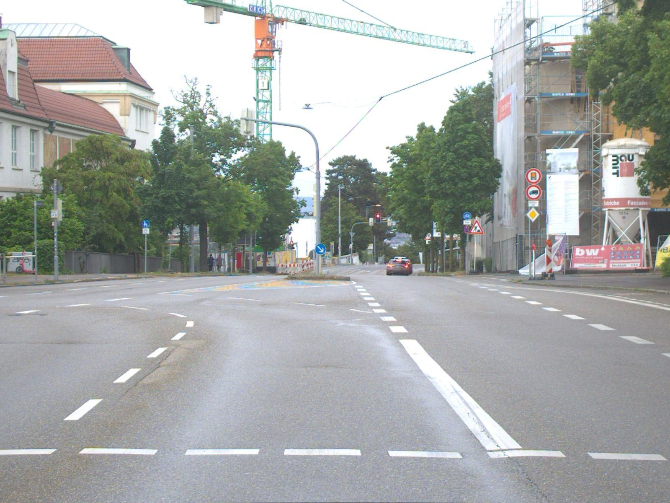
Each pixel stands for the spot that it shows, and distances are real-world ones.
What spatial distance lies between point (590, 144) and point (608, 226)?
14.5ft

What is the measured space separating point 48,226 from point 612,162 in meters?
29.7

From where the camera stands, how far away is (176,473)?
29.6ft

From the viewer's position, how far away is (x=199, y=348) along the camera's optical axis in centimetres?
1904

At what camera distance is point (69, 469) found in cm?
925

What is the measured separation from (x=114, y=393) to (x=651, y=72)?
125 feet

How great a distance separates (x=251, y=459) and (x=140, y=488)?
4.11 ft

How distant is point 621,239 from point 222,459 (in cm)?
6478

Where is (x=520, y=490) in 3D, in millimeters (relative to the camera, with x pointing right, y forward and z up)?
(1125, 8725, -1439)

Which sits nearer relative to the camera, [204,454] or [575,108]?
[204,454]

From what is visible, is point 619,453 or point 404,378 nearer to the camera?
point 619,453

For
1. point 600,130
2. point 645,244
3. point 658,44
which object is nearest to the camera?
point 658,44

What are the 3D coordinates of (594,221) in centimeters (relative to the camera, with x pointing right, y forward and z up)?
(1383, 7636, 158)

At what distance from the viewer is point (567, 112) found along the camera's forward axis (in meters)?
77.1

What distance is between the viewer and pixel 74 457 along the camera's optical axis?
9.56 metres

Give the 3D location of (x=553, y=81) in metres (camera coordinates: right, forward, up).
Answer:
(11.85, 77.86, 9.15)

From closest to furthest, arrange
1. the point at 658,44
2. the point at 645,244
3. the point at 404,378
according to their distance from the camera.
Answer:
the point at 404,378 → the point at 658,44 → the point at 645,244

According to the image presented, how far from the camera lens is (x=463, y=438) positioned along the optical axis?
10.7 m

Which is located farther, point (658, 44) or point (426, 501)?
point (658, 44)

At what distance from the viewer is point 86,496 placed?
26.7 feet

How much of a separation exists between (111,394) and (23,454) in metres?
3.74

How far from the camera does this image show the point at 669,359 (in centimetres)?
1825

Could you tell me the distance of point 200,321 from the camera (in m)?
24.6
